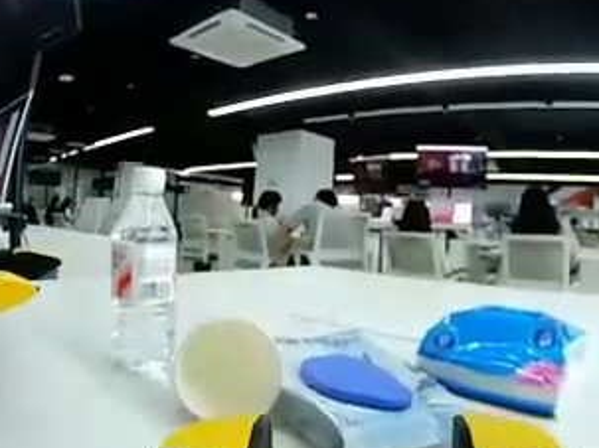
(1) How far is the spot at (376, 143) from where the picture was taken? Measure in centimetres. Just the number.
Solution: 530.8
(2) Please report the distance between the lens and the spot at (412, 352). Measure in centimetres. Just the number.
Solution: 44.9
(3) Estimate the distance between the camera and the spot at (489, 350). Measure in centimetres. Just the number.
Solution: 30.7
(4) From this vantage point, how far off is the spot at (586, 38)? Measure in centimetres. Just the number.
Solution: 292.6
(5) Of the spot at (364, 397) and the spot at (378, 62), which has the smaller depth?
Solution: spot at (364, 397)
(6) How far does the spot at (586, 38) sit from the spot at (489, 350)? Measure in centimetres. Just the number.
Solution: 400.5
